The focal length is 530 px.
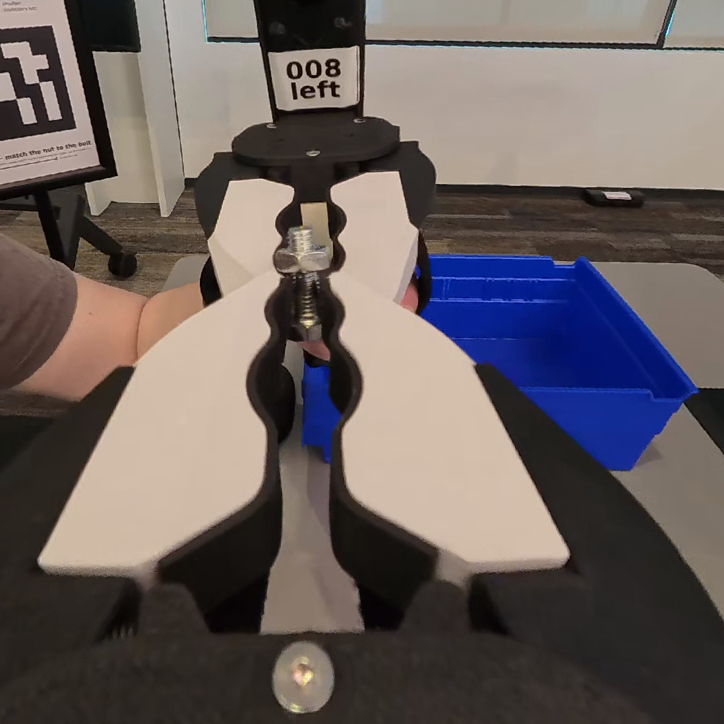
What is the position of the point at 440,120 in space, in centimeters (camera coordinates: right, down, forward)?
(39.8, -129.9, 274.6)

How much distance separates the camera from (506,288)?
59.3 centimetres

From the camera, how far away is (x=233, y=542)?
71mm

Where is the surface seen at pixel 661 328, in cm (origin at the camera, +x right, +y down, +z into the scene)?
(35.1, -4.7, 67.2)

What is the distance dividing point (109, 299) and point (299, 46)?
0.973ft

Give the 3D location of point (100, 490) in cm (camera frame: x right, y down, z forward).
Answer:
(-3.6, 1.7, 7.2)

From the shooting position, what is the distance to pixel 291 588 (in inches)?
15.22

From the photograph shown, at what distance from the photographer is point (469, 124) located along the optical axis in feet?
9.096

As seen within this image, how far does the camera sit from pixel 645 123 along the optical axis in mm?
2839

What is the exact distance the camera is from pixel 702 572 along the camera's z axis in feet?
1.397

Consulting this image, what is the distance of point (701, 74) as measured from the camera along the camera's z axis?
106.37 inches

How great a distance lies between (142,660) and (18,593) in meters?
0.019

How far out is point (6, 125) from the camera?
0.720 metres

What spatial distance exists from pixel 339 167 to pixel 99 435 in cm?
15.9

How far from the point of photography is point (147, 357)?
9.5cm
